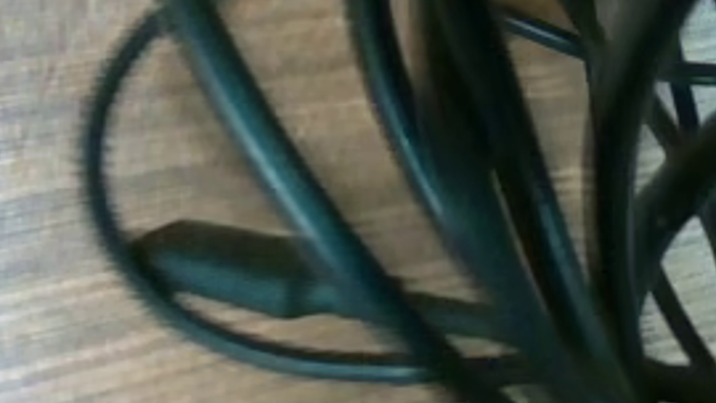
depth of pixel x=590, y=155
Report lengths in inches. It's 6.1 in away.
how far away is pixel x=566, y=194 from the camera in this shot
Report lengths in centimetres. Estimated at 15.8 cm.
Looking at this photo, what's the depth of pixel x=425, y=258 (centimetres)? Roughly 15.6 cm.
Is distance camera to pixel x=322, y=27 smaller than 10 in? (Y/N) Y
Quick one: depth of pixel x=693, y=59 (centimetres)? Roughly 15.4 cm from the viewpoint.
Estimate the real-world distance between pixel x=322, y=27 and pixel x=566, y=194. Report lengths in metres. Approximately 0.055 m.
